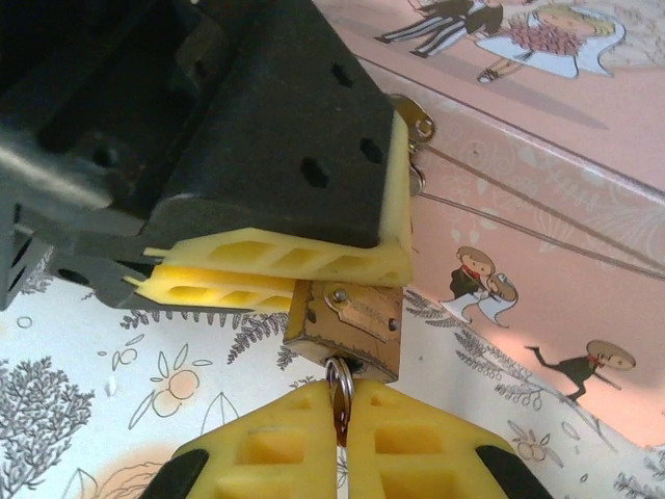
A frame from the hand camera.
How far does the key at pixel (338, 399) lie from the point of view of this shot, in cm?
8.1 centimetres
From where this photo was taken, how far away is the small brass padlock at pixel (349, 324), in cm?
8.9 centimetres
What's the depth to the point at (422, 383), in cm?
14.7 centimetres
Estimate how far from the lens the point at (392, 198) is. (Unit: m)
0.077 metres
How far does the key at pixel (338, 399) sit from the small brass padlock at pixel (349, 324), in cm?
1.6 centimetres
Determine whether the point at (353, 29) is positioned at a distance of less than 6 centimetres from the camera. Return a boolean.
false
